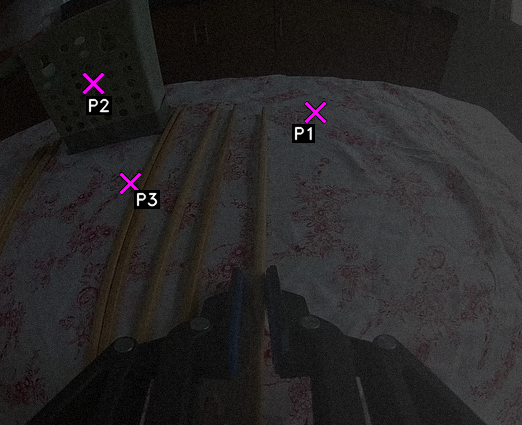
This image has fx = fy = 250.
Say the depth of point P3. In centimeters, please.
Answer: 18.5 centimeters.
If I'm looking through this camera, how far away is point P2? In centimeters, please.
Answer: 17.1 centimeters.
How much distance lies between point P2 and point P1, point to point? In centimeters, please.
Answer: 23.0 centimeters.
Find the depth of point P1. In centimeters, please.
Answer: 25.0 centimeters.
